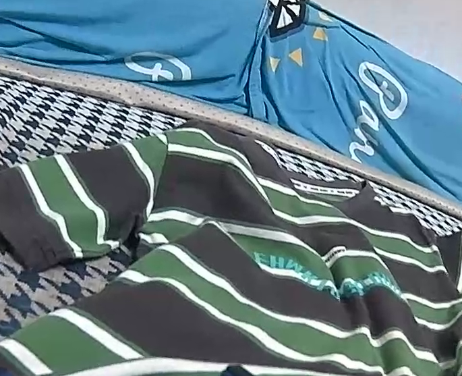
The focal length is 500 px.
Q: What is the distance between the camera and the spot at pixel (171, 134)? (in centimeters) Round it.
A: about 38 cm
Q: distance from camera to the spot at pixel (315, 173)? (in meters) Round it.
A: about 0.56 m
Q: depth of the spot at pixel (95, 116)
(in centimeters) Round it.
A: about 48 cm
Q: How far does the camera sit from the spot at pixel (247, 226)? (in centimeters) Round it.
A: about 37 cm
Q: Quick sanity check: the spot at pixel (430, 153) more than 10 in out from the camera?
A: yes
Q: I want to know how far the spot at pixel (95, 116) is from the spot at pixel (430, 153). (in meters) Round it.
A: about 0.46 m
